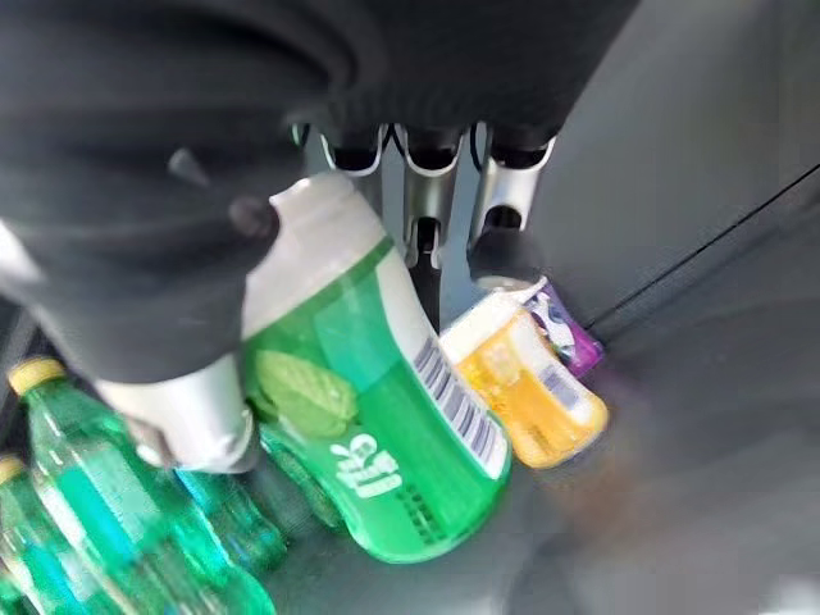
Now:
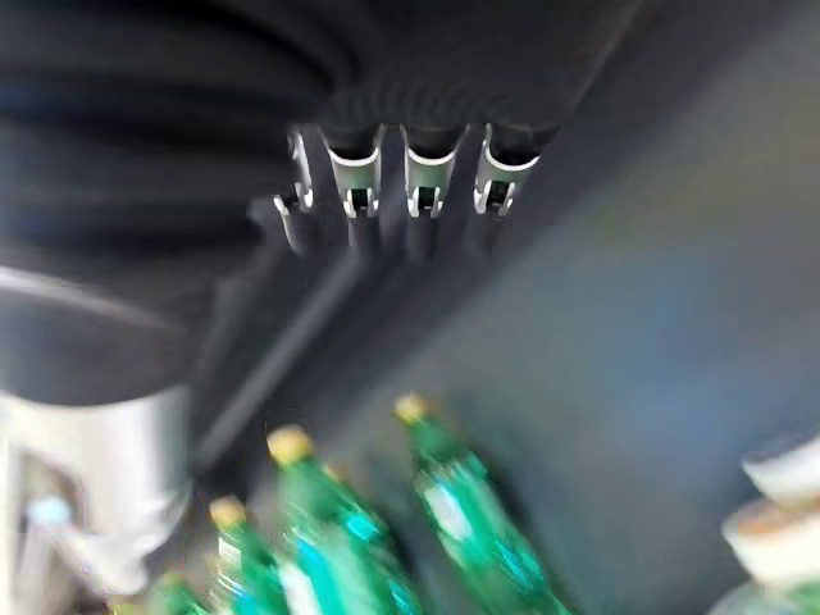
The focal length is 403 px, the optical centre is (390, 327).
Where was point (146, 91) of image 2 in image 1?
on the gripper
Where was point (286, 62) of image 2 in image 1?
on the gripper
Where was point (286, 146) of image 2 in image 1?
on the gripper
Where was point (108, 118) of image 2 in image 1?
on the gripper
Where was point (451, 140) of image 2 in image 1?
on the gripper
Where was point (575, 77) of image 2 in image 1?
on the gripper
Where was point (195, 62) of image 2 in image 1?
on the gripper
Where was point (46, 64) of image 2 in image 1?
on the gripper
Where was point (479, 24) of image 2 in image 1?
on the gripper
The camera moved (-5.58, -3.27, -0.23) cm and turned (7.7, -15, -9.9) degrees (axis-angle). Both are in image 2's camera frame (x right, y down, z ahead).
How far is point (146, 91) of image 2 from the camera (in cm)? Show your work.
Same point in image 1: it moves with the camera, so can't triangulate
Depth ~ 4.4 cm
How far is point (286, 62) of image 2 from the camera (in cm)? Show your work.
Same point in image 1: it moves with the camera, so can't triangulate
Depth ~ 4.8 cm
